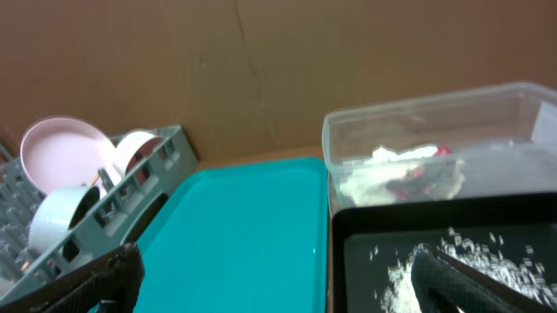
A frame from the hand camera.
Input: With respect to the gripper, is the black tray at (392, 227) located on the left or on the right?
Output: right
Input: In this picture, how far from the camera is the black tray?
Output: roughly 36.5 centimetres
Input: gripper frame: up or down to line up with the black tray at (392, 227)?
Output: down
